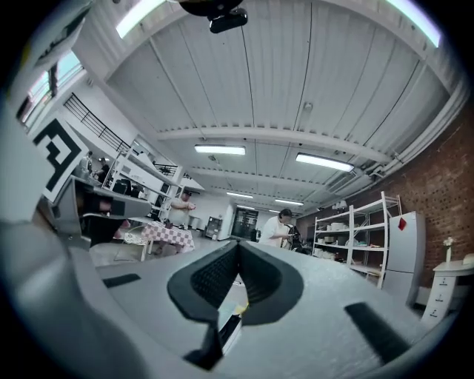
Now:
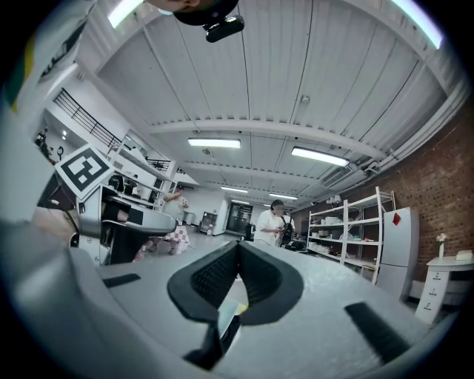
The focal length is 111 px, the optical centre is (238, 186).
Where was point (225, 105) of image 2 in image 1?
[230, 113]
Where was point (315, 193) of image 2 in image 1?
[320, 199]
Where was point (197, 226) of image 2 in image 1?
[202, 230]
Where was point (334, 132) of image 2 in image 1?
[338, 138]
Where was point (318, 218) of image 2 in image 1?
[324, 224]
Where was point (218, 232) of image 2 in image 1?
[223, 237]
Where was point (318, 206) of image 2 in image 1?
[324, 211]
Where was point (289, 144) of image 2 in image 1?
[293, 151]
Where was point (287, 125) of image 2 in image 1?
[291, 132]
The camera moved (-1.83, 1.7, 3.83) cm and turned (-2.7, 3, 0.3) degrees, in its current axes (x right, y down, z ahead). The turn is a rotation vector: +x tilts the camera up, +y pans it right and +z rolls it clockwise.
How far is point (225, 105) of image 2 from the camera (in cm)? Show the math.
Same point in image 1: (230, 113)
Lens distortion: too large to triangulate
Estimated depth ≈ 166.7 cm
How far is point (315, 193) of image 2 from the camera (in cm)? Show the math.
Same point in image 1: (320, 199)
Lens distortion: too large to triangulate
Estimated depth ≈ 422.6 cm
